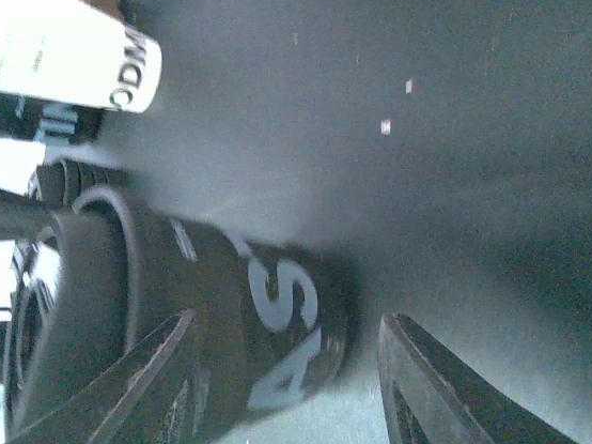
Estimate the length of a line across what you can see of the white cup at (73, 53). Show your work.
Actual size ≈ 7.3 cm
Edges: (67, 102), (81, 3)
Size in the image = √((81 − 67)² + (102 − 3)²) = 100 px
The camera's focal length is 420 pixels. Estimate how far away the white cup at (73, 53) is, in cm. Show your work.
Distance from the camera = focal length × actual size / size in the image = 420 × 7.3 / 100 = 30.7 cm
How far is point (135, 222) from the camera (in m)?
0.10
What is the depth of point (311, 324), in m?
0.14
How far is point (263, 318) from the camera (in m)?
0.12
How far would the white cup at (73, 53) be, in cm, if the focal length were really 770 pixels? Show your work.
Distance from the camera = focal length × actual size / size in the image = 770 × 7.3 / 100 = 56.2 cm
